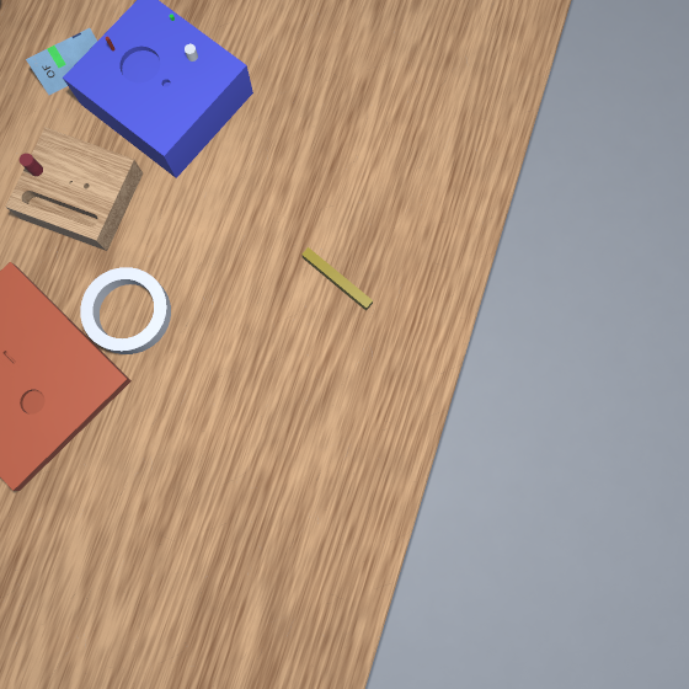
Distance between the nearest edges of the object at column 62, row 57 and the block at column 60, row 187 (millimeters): 71
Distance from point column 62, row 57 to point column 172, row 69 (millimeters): 168
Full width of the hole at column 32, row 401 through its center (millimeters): 30
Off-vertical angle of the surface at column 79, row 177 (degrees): 89
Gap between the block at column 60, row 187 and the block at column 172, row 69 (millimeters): 22
